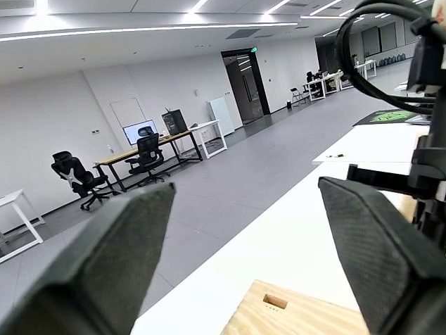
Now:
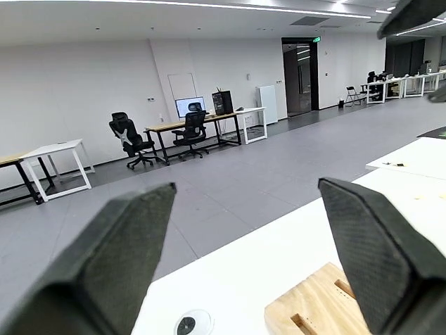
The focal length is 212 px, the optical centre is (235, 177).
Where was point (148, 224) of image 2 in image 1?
on the gripper
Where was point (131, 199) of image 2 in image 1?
on the gripper
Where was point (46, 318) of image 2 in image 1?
on the gripper
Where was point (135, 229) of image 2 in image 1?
on the gripper
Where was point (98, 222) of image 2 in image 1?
on the gripper
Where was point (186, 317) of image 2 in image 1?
out of view
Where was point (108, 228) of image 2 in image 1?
on the gripper
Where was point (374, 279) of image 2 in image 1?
on the gripper
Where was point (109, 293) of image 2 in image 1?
on the gripper
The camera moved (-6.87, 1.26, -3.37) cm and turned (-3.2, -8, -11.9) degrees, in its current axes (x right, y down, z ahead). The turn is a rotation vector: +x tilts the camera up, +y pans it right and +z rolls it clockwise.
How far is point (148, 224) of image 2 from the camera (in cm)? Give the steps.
Match in image 1: it moves with the camera, so can't triangulate
Depth by eye ≈ 7.4 cm
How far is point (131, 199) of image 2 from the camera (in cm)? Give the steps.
Match in image 1: it moves with the camera, so can't triangulate
Depth by eye ≈ 6.8 cm
